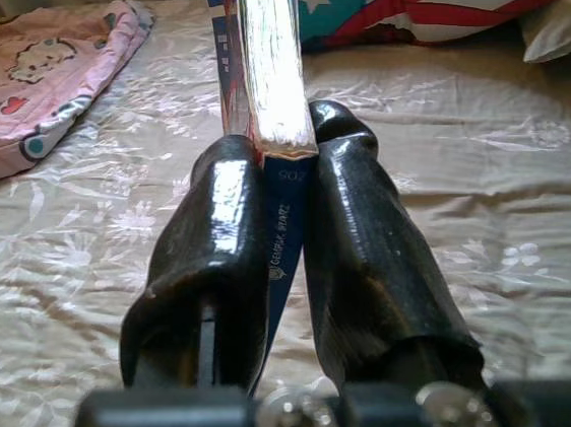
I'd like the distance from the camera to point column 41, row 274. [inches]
21 inches.
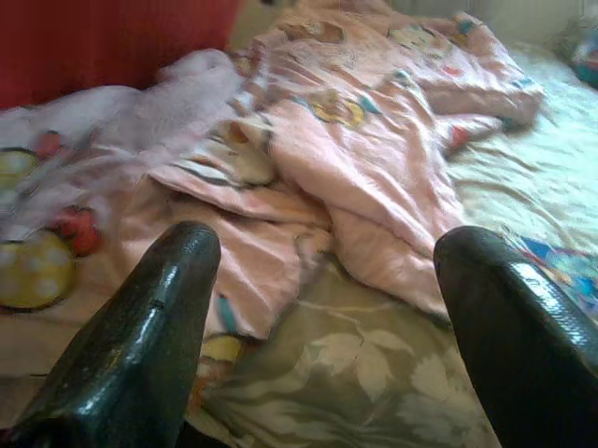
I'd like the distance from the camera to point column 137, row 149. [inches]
13 inches.
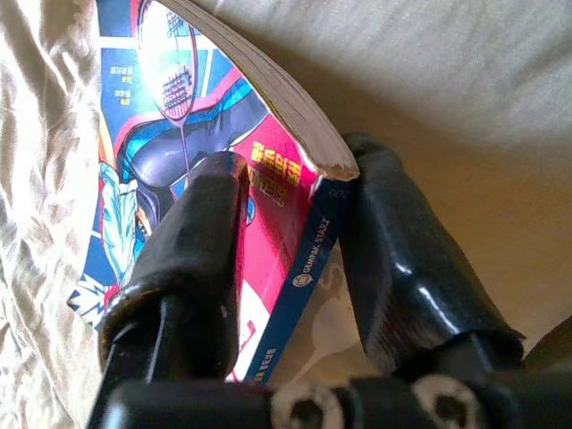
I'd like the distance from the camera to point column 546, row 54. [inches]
3 inches.
